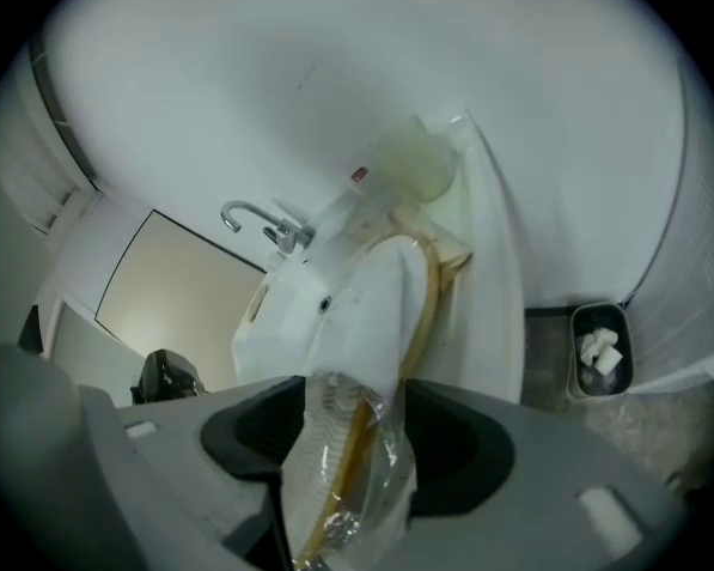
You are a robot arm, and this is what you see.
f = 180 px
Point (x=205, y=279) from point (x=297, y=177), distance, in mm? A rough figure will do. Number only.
1068

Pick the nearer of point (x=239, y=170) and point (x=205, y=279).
point (x=239, y=170)

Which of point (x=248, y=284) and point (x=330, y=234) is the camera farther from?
point (x=248, y=284)

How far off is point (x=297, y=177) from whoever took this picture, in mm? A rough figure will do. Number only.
404

